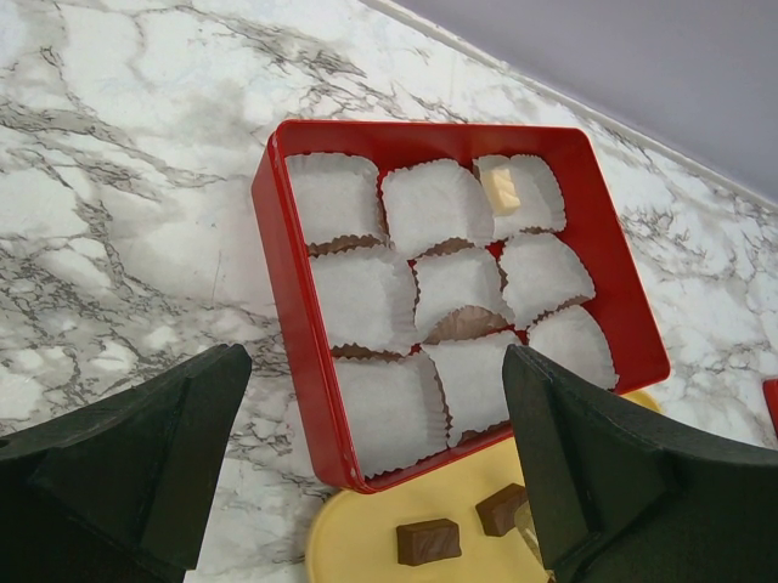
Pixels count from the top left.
Prompt: Which way should the gripper move sideways to get away from the yellow tray at x=353, y=543, left or right?
Options: right | left
Response: right

Prompt: Is the red box at x=393, y=145 within 30cm of the gripper's fingertips, taking the shortest straight path?
Options: Yes | No
Response: Yes

Prompt: To land on the yellow tray at x=353, y=543, should the red box at x=393, y=145 move up or down on screen?
Options: down | up
Response: down

